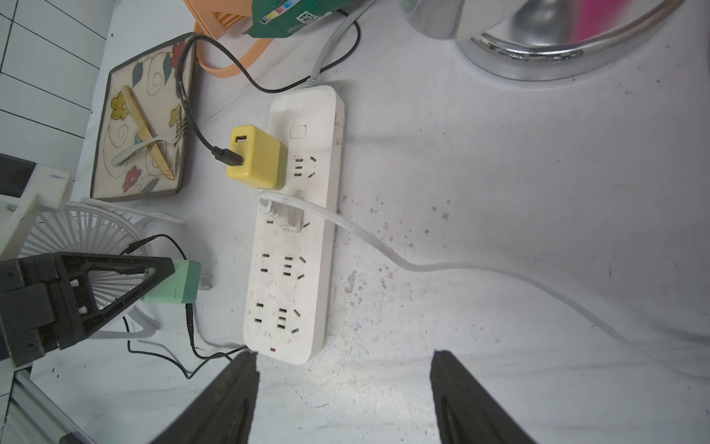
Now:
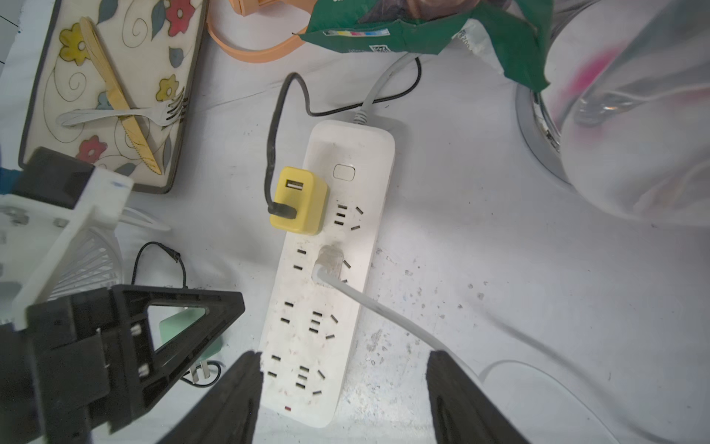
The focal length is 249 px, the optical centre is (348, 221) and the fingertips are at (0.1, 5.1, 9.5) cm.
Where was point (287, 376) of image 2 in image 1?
[269, 320]
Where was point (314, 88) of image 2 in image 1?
[276, 78]
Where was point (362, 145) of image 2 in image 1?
[309, 103]
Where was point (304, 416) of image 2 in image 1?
[287, 354]
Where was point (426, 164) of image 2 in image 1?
[375, 108]
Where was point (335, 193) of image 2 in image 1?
[292, 150]
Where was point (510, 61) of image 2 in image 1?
out of view
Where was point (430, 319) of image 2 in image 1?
[399, 250]
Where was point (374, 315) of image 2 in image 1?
[348, 258]
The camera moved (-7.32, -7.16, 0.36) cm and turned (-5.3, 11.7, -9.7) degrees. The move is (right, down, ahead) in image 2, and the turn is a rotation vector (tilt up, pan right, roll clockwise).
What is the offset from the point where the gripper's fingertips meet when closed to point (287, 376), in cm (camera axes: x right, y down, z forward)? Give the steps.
In image 1: (269, 320)
Lens distortion: small
Without the rotation = (269, 320) rotated by (5.3, -11.7, 9.7) degrees = (197, 283)
Shift in y = 283 - 376 = -93 px
Pixels from centre = 283 - 221 = 62 px
Depth = (focal length · move down - pixels from centre · move ahead) / shift = (249 · (-7.16) - 62 · 0.36) / (-93) = (-1782.84 - 22.32) / (-93) = -1805.16 / (-93) = 19.4 cm
Right of the camera ≈ -4.8 cm
Down from the camera ≈ 11.3 cm
From the fingertips = (right, down, depth) - fingertips = (-4.8, 11.3, 19.4) - (0.1, 5.1, 9.5) = (-4.9, 6.2, 9.9) cm
Between the fingers? no
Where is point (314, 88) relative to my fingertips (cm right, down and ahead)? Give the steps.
In image 1: (276, 78)
Lens distortion: small
Without the rotation = (276, 78) rotated by (5.3, -11.7, 9.7) degrees = (242, 16)
Shift in x = 242 - 314 = -72 px
Pixels from centre = 242 - 348 = -106 px
Depth = (focal length · move right - pixels from centre · move ahead) / shift = (249 · (-7.32) - (-106) · 0.36) / (-72) = (-1822.68 - (-38.16)) / (-72) = -1784.52 / (-72) = 24.8 cm
Right of the camera ≈ -3.4 cm
Down from the camera ≈ -12.3 cm
From the fingertips = (right, down, depth) - fingertips = (-3.4, -12.3, 24.8) - (0.1, 5.1, 9.5) = (-3.5, -17.4, 15.3) cm
Between the fingers? no
